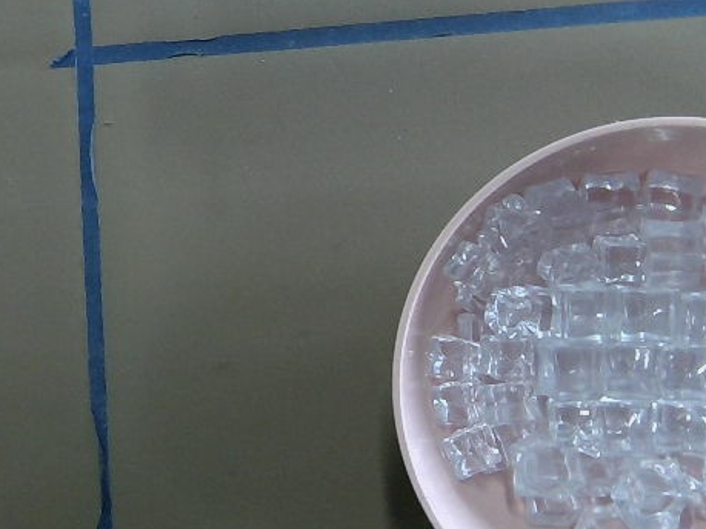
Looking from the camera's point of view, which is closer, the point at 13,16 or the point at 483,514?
the point at 483,514

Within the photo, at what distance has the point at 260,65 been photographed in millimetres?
371

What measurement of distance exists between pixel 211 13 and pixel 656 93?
0.231 metres

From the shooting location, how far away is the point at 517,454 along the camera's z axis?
329 millimetres

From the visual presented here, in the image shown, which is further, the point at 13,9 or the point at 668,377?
the point at 13,9

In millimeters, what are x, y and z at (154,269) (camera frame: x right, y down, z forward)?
(-108, 3, 382)

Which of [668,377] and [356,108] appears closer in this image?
[668,377]

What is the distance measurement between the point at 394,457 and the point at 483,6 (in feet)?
0.779

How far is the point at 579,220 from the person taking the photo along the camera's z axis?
0.322 m

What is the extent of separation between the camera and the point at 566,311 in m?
0.322

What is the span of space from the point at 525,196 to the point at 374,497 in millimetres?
178

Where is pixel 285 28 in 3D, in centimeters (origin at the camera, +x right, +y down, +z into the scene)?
(-3.6, -12.5, 36.8)

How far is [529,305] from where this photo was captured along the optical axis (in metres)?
0.323

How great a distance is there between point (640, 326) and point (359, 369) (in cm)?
13.8

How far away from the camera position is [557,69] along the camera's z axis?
36.2cm

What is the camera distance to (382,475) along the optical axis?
0.382 meters

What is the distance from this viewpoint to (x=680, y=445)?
0.323 meters

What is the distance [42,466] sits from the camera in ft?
1.294

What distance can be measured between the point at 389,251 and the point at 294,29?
12.7 centimetres

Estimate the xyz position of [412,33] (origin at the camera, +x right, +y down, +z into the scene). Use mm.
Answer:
(31, -120, 365)

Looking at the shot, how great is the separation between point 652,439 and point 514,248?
0.333ft
